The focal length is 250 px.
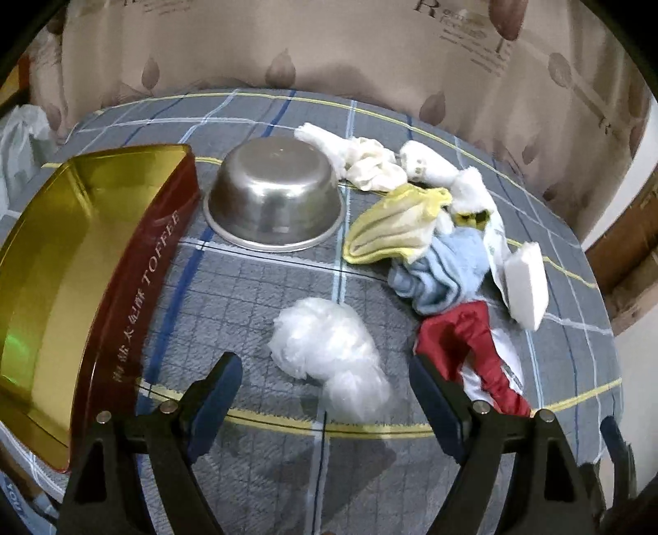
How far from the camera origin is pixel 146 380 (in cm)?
11.4

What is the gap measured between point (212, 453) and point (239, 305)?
0.303 feet

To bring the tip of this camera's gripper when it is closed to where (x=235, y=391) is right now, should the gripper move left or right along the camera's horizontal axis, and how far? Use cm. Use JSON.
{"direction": "left", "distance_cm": 3.6}

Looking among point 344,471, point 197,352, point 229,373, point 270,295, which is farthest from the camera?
point 270,295

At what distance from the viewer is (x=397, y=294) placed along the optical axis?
0.181 meters

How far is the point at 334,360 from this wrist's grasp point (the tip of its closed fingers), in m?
0.016

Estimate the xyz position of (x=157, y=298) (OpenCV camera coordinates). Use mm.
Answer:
(-110, 10, 141)

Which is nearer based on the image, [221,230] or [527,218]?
[221,230]

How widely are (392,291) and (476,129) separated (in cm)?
44.6

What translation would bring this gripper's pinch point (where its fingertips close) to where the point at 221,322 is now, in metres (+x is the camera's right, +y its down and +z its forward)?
(-0.063, -0.011, 0.014)

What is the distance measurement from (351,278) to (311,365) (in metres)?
0.081

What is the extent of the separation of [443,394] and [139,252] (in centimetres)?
16.1

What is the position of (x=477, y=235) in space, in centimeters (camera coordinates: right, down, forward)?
(12.5, -4.0, 17.7)

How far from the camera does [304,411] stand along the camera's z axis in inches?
5.00

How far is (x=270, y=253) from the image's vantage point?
17.9cm

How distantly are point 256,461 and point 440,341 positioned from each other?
13.2 cm

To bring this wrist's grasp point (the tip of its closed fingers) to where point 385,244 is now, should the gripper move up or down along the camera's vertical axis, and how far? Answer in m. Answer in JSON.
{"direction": "up", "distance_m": 0.060}

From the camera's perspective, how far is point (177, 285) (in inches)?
5.90

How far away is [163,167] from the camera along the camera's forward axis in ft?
0.554

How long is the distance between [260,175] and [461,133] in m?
0.449

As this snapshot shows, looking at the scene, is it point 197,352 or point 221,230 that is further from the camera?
point 221,230

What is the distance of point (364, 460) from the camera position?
0.116 meters

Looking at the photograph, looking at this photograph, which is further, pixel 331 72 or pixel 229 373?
pixel 331 72

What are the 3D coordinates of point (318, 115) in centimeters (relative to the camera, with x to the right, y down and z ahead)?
(-0.8, -25.7, 32.4)

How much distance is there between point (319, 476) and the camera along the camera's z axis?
4.22 inches

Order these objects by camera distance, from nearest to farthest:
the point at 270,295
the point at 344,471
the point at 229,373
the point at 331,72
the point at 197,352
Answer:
the point at 229,373, the point at 344,471, the point at 197,352, the point at 270,295, the point at 331,72

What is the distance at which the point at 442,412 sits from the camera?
73mm
